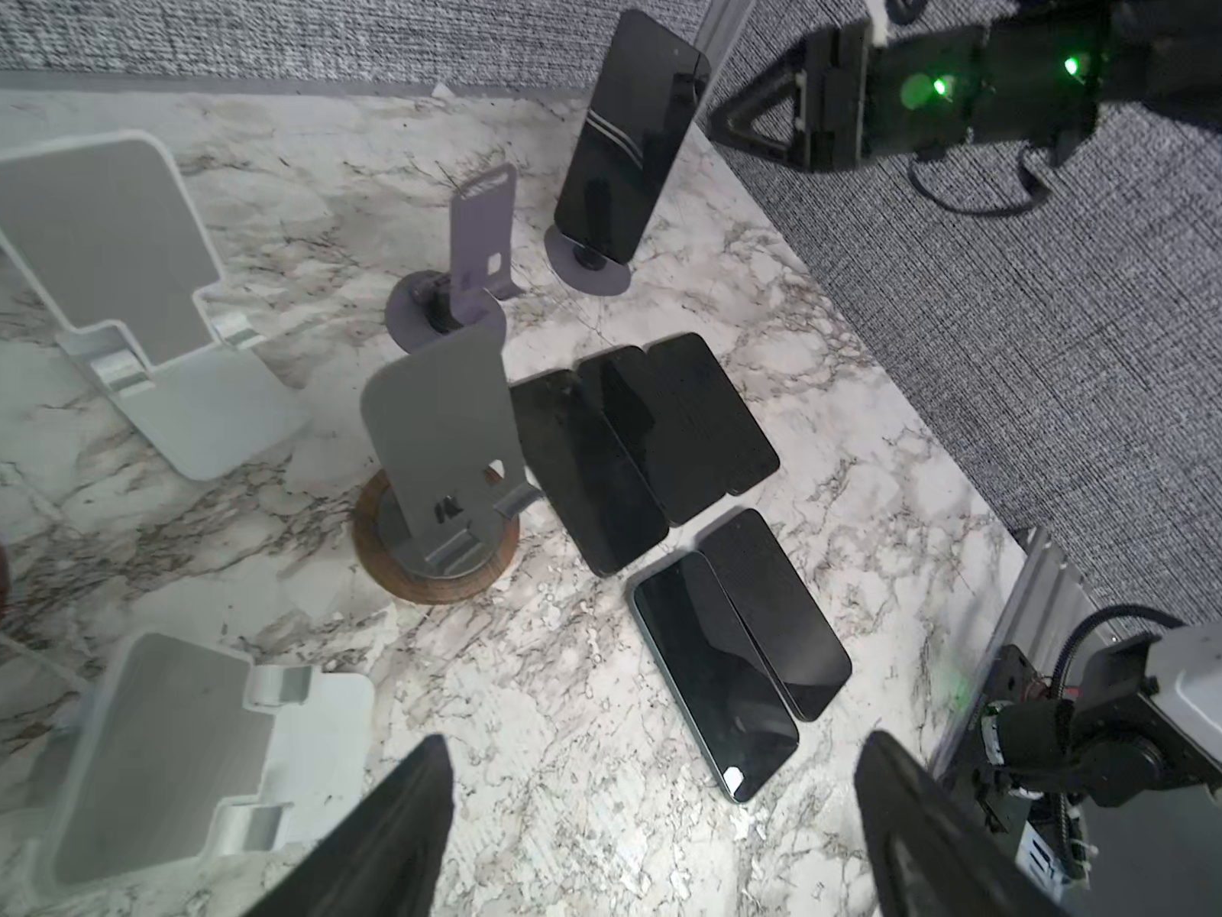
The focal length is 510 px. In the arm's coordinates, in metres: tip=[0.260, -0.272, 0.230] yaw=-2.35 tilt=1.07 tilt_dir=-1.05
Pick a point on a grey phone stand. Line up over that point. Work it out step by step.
Grey phone stand: at (435, 520)
Where the gripper would land: (457, 790)
Error right in the image: about -0.040 m
Error up in the image: about 0.103 m
Image right, in the arm's axes = (cos(yaw), sin(yaw)) = (cos(-2.35), sin(-2.35)) = (-0.703, -0.711)
Image up, in the arm's axes = (-sin(yaw), cos(yaw)) = (0.711, -0.703)
Move = error right * image right + error up * image up = -0.040 * (-0.703, -0.711) + 0.103 * (0.711, -0.703) = (0.101, -0.044) m
New position = tip + move = (0.260, -0.272) + (0.101, -0.044) = (0.361, -0.316) m
Length of the move = sqrt(0.101^2 + (-0.044)^2) = 0.110 m
Already lined up (within 0.02 m)? 0.110 >= 0.02, so no
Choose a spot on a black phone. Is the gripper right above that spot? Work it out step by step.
Black phone: at (578, 460)
Where the gripper would land: (457, 790)
Error right in the image: about 0.049 m
Error up in the image: about 0.194 m
Image right, in the arm's axes = (cos(yaw), sin(yaw)) = (cos(-2.35), sin(-2.35)) = (-0.703, -0.711)
Image up, in the arm's axes = (-sin(yaw), cos(yaw)) = (0.711, -0.703)
Move = error right * image right + error up * image up = 0.049 * (-0.703, -0.711) + 0.194 * (0.711, -0.703) = (0.103, -0.171) m
New position = tip + move = (0.260, -0.272) + (0.103, -0.171) = (0.363, -0.443) m
Length of the move = sqrt(0.103^2 + (-0.171)^2) = 0.200 m
Lined up (within 0.02 m)? 0.200 >= 0.02, so no
